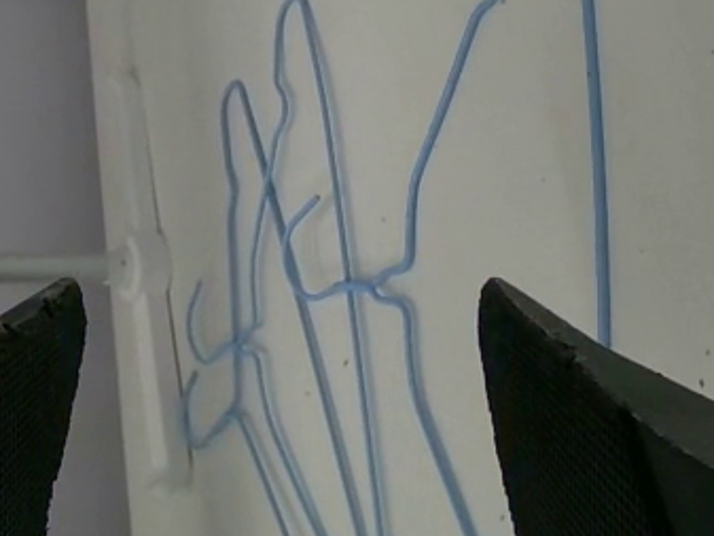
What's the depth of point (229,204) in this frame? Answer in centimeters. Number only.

57.7

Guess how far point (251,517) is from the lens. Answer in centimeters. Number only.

57.0

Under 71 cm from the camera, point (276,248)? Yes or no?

Yes

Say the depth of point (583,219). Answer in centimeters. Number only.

31.7

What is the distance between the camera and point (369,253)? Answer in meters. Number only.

0.438

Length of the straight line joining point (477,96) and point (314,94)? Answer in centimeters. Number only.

14.2

